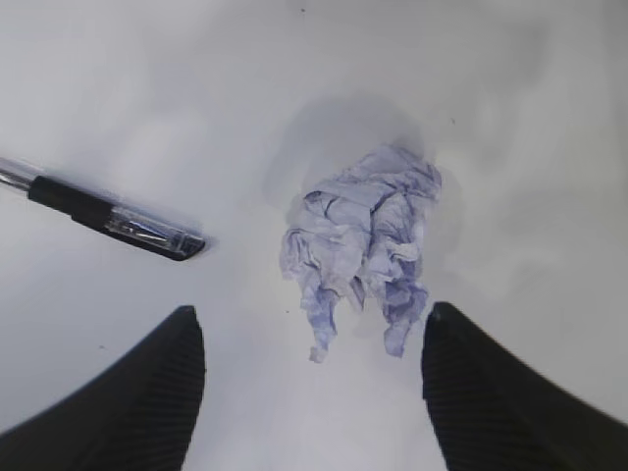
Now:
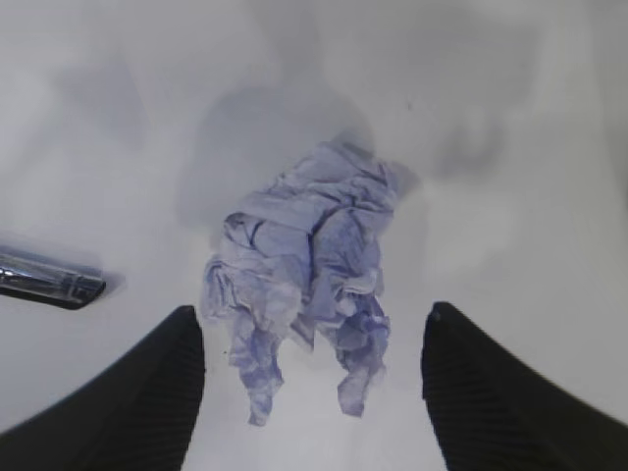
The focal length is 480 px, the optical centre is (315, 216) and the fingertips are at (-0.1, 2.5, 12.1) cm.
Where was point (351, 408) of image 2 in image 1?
[394, 350]
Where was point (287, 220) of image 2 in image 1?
[355, 197]
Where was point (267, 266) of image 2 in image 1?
[337, 232]
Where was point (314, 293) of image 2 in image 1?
[373, 254]
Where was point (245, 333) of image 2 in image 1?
[314, 284]
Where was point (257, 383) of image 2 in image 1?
[321, 324]
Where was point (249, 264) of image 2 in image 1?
[323, 230]
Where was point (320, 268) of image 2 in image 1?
[378, 236]
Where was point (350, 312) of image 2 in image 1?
[398, 274]
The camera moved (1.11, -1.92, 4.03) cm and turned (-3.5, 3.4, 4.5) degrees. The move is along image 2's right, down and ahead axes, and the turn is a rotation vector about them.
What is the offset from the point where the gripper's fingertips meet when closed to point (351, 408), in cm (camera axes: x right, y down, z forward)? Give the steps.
Match in image 1: (394, 350)
Lens distortion: small
With the camera's turn undone = (394, 350) rotated by (3.5, -3.4, -4.5) degrees = (373, 313)
Parallax in y = 313 - 408 = -95 px
Pixels from centre = 313 - 216 = 97 px
Depth = (focal length · move down - pixels from centre · move ahead) / parallax = (480 · (-1.92) - 97 · 4.03) / (-95) = (-921.6 - 390.91) / (-95) = -1312.51 / (-95) = 13.8 cm
Right of the camera = (x - centre x) · depth / focal length = (351 - 315) · 13.8 / 480 = 1.0 cm
Down from the camera = (y - centre y) · depth / focal length = (408 - 216) · 13.8 / 480 = 5.5 cm
Offset = (right, down, depth) - fingertips = (1.0, 5.5, 13.8) - (-0.1, 2.5, 12.1) = (1.1, 3.0, 1.7) cm
Between the fingers? no
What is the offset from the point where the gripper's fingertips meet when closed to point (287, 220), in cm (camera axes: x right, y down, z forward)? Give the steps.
Match in image 1: (355, 197)
Lens distortion: small
With the camera's turn undone = (355, 197) rotated by (3.5, -3.4, -4.5) degrees = (324, 166)
Parallax in y = 166 - 220 = -54 px
Pixels from centre = 166 - 216 = -50 px
Depth = (focal length · move down - pixels from centre · move ahead) / parallax = (480 · (-1.92) - (-50) · 4.03) / (-54) = (-921.6 - (-201.5)) / (-54) = -720.1 / (-54) = 13.3 cm
Right of the camera = (x - centre x) · depth / focal length = (287 - 315) · 13.3 / 480 = -0.8 cm
Down from the camera = (y - centre y) · depth / focal length = (220 - 216) · 13.3 / 480 = 0.1 cm
Offset = (right, down, depth) - fingertips = (-0.8, 0.1, 13.3) - (-0.1, 2.5, 12.1) = (-0.7, -2.4, 1.2) cm
Between the fingers? no
